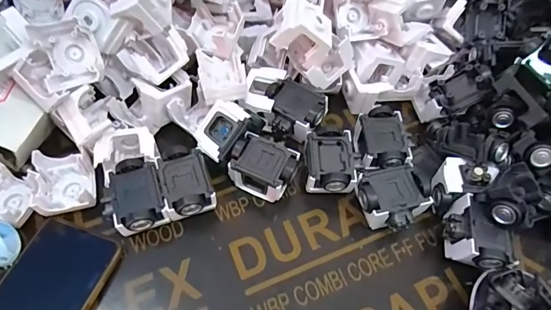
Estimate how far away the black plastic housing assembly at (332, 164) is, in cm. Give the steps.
Endpoints: (332, 128), (332, 193)
True size ≈ 6.3 cm
Apparent size = 193 - 128 = 65 px
Focal length ≈ 390 px
Depth = focal length * true size / apparent size = 390 * 6.3 / 65 = 37.8 cm
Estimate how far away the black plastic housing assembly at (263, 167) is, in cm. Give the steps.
Endpoints: (231, 152), (293, 179)
True size ≈ 6.5 cm
Apparent size = sqrt((293 - 231)^2 + (179 - 152)^2) = 68 px
Depth = focal length * true size / apparent size = 390 * 6.5 / 68 = 37.3 cm
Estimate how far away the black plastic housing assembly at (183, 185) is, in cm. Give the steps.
Endpoints: (177, 153), (193, 214)
True size ≈ 5.9 cm
Apparent size = sqrt((193 - 177)^2 + (214 - 153)^2) = 63 px
Depth = focal length * true size / apparent size = 390 * 5.9 / 63 = 36.5 cm
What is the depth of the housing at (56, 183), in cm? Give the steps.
Endpoints: (25, 179), (95, 179)
True size ≈ 6.4 cm
Apparent size = 95 - 25 = 70 px
Depth = focal length * true size / apparent size = 390 * 6.4 / 70 = 35.7 cm
